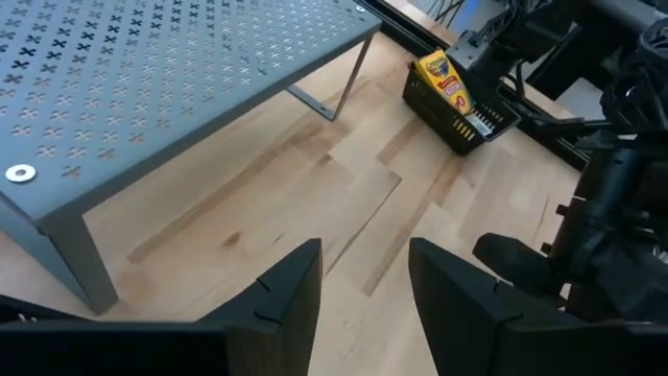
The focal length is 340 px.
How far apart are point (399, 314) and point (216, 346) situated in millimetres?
298

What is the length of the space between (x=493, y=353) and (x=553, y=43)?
55.9 cm

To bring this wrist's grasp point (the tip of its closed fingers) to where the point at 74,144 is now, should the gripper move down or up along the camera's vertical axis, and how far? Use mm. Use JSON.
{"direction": "up", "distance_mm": 40}

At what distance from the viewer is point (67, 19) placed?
19.8 centimetres

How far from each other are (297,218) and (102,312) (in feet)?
0.557

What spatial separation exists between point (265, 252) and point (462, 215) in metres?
0.242

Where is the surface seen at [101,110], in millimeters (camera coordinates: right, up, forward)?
(-120, 41, 171)

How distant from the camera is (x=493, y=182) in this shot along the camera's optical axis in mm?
466

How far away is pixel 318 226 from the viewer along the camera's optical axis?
33.5 centimetres

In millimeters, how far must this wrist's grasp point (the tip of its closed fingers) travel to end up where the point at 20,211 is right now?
142

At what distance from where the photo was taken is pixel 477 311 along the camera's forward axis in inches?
2.59

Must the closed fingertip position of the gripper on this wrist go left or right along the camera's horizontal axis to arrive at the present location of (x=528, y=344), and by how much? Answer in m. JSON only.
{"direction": "right", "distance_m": 0.020}

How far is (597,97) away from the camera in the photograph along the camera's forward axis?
791mm

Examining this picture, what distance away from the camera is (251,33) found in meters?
0.249

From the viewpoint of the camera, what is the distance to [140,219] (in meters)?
0.281

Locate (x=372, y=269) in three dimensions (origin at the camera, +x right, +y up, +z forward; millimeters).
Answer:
(34, -76, 326)

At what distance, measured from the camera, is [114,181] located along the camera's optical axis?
0.154 m

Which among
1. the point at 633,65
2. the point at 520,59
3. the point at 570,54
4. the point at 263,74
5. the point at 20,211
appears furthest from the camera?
the point at 570,54

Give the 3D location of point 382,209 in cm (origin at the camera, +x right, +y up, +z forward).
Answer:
(5.0, -2.0, 37.3)

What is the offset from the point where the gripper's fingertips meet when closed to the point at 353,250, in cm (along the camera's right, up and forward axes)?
(0.6, -3.9, 22.2)

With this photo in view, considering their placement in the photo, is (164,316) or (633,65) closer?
(164,316)

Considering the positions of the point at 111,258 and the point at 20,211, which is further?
the point at 111,258

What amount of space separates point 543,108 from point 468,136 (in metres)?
0.292

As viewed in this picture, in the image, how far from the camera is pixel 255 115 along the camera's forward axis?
0.392m

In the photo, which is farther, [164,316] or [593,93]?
[593,93]

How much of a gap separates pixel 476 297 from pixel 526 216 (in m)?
0.440

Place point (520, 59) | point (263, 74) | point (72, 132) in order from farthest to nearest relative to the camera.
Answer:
point (520, 59)
point (263, 74)
point (72, 132)
